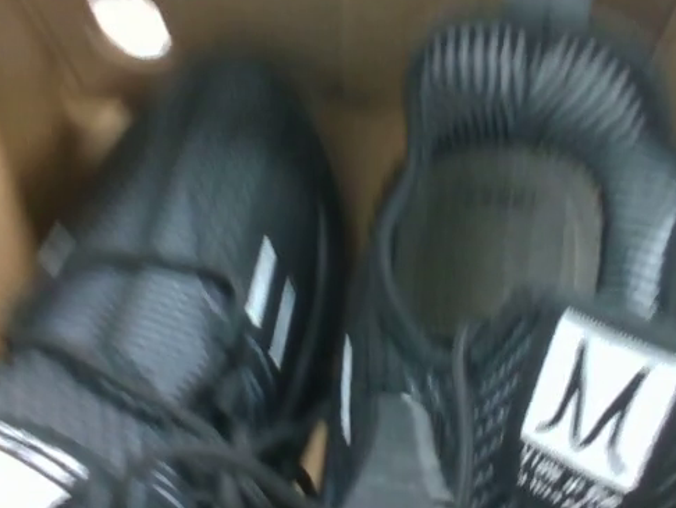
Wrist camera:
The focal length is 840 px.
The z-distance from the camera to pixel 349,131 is 32.4 cm.
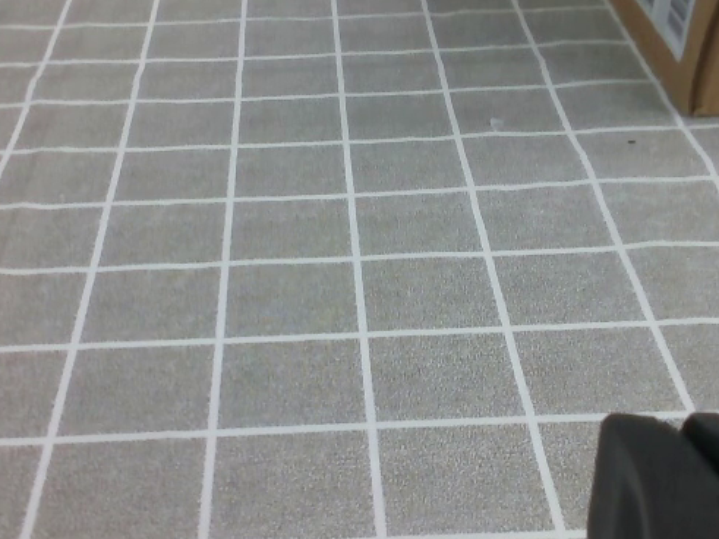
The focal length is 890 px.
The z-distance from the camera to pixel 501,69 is 43.7 cm.
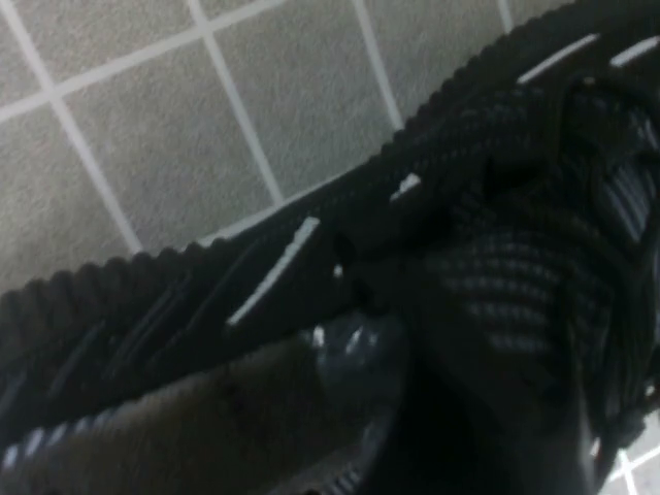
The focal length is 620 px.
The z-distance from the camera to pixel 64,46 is 14.5 cm.
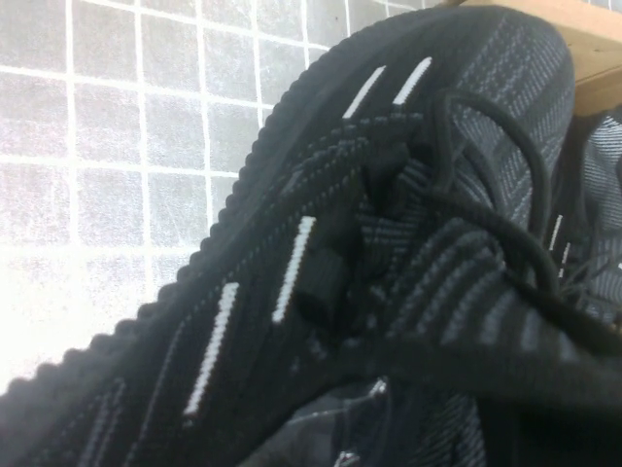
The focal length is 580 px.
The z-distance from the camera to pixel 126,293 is 32.7 cm.
